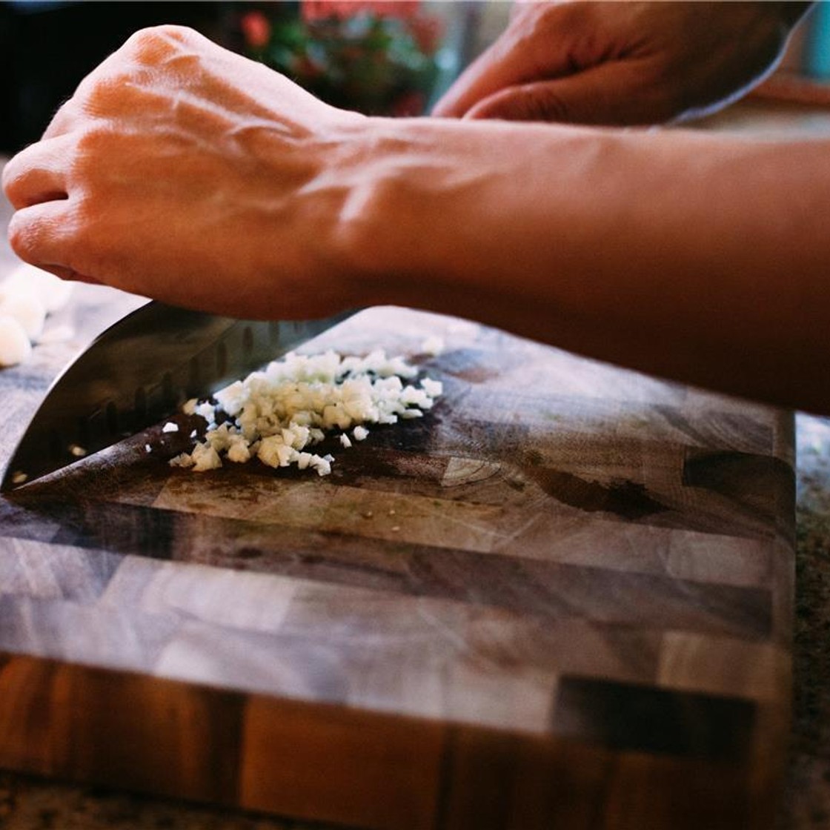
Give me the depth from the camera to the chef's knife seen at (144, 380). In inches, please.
20.8 in
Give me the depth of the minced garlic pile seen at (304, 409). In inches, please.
21.2 in
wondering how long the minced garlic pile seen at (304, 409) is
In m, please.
0.086 m
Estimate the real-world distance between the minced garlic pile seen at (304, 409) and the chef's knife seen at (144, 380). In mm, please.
50 mm
